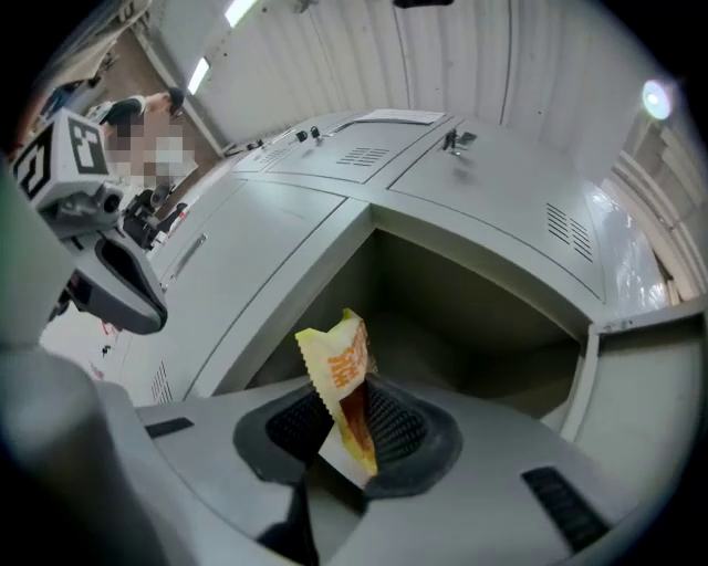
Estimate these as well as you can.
> Of the spot at (200, 252) and the yellow snack packet at (343, 376), which is a longer way from the camera?
the spot at (200, 252)
> Is it the spot at (273, 311) or the spot at (356, 224) that's closer to the camera?
the spot at (273, 311)
> Which would the camera see as farther away: the spot at (382, 149) or the spot at (486, 252)?
the spot at (382, 149)
> Is the spot at (481, 387) more remote from the camera than the spot at (449, 252)?
yes
> What distance separates the spot at (356, 224) from the yellow snack packet at (343, 376)?
13.3 cm
